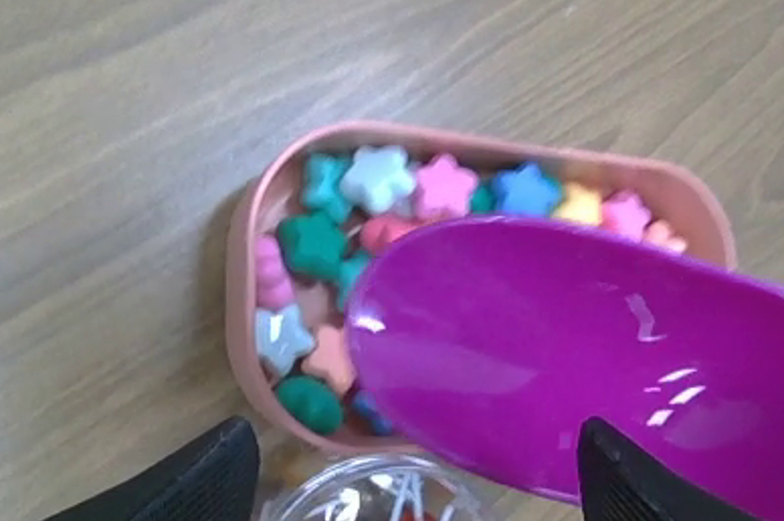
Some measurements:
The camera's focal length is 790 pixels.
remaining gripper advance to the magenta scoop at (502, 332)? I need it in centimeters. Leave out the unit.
3.5
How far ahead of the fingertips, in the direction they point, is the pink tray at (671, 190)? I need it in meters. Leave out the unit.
0.160
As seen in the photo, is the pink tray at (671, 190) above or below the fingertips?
above
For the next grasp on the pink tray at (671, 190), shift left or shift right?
right
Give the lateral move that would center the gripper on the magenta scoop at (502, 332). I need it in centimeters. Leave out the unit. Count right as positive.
1.9
